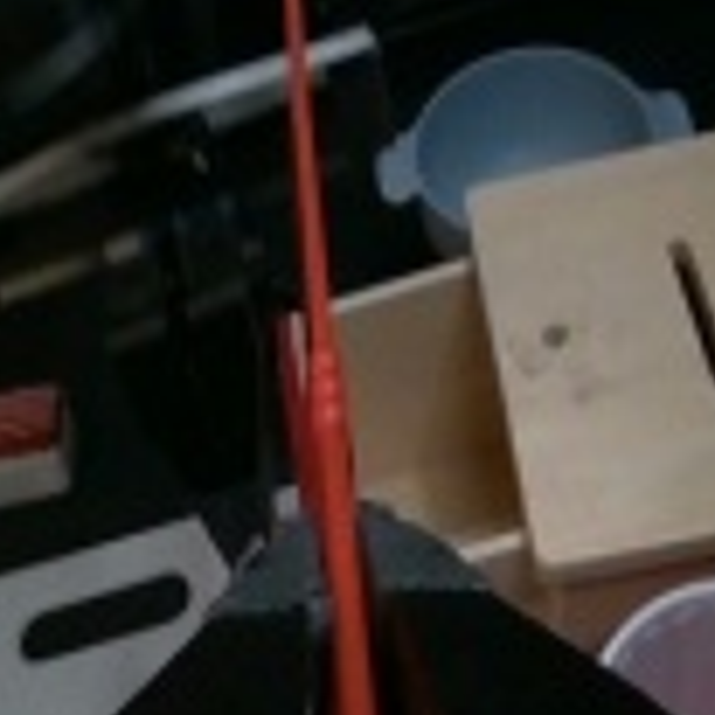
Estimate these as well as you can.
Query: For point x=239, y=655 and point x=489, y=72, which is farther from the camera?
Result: point x=489, y=72
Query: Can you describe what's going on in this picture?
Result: A dark gripper with a thin red strip running up the middle is held over a dark, cluttered surface. Several items lie around it, some pale and some reddish, and the view is rather blurry.
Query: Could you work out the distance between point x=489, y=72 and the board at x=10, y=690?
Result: 36.6 centimetres
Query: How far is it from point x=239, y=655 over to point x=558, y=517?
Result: 28.3 centimetres
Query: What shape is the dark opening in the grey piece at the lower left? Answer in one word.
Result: Oval
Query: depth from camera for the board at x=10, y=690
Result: 47.0 centimetres
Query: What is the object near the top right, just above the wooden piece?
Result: A blue-grey bowl with side handles
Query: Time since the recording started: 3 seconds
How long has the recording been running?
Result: 3 seconds
